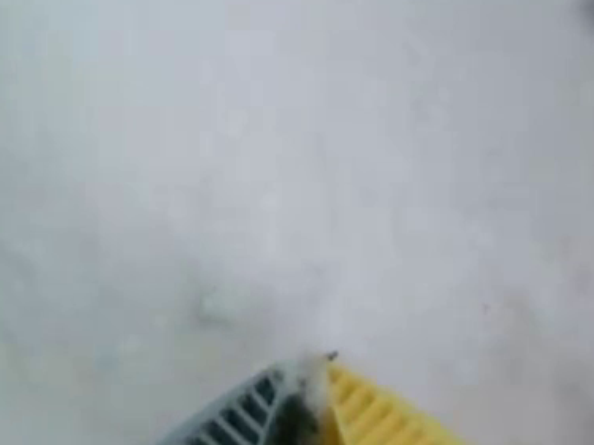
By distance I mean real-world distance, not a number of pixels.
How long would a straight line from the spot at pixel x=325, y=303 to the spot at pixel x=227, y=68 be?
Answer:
~5.9 centimeters
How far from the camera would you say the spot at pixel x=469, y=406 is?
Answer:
~15.2 centimeters
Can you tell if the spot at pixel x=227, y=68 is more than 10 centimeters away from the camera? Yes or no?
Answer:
yes
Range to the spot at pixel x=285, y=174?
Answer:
~16.3 centimeters
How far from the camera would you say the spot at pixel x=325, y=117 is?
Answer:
~16.4 centimeters
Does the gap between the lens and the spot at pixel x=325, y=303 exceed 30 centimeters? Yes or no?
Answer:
no
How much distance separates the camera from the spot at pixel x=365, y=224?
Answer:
~15.9 centimeters
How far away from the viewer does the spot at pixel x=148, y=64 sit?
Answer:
~17.1 centimeters
